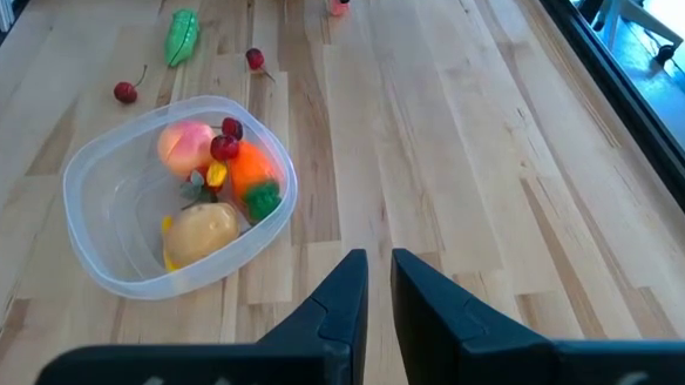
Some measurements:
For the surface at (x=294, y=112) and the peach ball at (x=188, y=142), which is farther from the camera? surface at (x=294, y=112)
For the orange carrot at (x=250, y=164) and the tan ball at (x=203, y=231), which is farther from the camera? orange carrot
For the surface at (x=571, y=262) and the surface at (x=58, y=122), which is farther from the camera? surface at (x=58, y=122)
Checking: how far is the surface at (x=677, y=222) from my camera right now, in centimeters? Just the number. 34.3
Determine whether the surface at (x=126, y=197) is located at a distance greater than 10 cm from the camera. Yes.
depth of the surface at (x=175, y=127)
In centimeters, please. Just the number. 34.1
